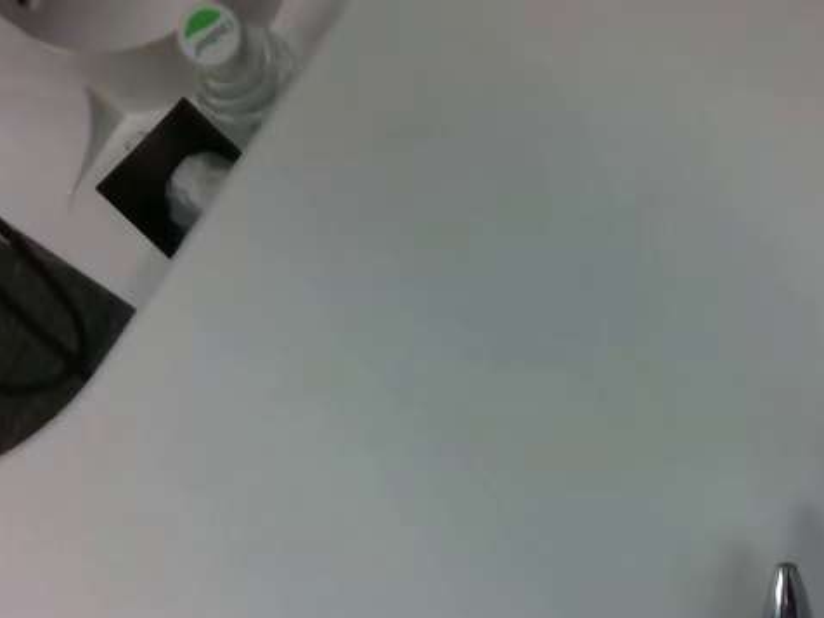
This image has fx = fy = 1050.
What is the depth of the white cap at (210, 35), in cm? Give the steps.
True size ≈ 3.0 cm
Edge pixels: (179, 35), (241, 35)
Size in the image = 241 − 179 = 62 px
Distance = focal length × true size / size in the image = 1050 × 3.0 / 62 = 50.8 cm
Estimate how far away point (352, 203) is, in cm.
19.1
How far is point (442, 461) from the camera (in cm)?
19.3
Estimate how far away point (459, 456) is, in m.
0.193
